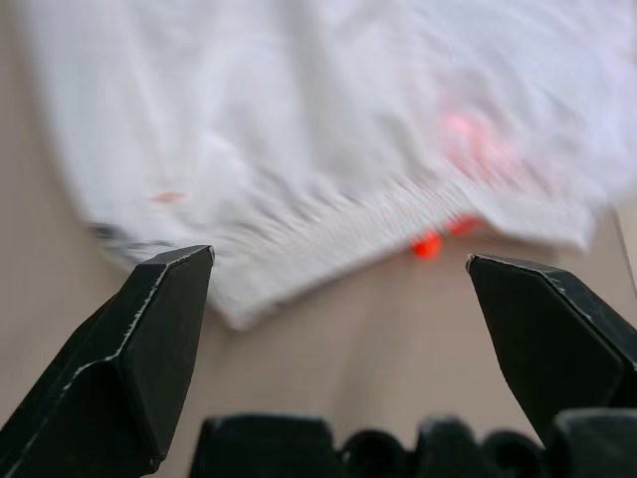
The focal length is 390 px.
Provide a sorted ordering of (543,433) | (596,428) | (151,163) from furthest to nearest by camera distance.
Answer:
(151,163) → (543,433) → (596,428)

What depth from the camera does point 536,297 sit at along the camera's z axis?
7.3 cm

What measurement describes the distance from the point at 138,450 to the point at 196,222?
11.3 centimetres

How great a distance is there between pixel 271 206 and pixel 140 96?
0.076 meters

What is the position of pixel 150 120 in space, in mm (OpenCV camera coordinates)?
(-72, -51, 173)

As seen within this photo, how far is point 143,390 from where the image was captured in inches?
2.37

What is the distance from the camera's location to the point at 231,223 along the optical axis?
17.3 centimetres

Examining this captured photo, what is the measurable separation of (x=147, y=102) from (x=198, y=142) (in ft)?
0.092

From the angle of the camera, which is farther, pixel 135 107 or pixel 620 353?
pixel 135 107

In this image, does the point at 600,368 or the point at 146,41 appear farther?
the point at 146,41

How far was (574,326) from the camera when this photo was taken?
64 mm

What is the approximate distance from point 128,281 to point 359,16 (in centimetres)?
22.0

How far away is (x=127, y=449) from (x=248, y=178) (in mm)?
136

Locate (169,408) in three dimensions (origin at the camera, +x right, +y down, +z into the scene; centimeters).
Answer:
(-2.6, 3.0, 7.0)

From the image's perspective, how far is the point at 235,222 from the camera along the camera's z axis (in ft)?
0.572

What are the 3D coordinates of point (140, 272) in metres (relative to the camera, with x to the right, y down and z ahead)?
(-0.032, 0.006, 0.072)

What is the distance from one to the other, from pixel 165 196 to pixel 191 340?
9.8 centimetres

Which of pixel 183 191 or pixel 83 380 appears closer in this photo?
pixel 83 380

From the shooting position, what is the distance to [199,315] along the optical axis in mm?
92

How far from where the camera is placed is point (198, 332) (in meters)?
0.090

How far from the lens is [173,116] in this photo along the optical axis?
0.178 m

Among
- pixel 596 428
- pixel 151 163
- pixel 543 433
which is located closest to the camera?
pixel 596 428

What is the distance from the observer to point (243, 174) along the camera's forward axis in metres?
0.183
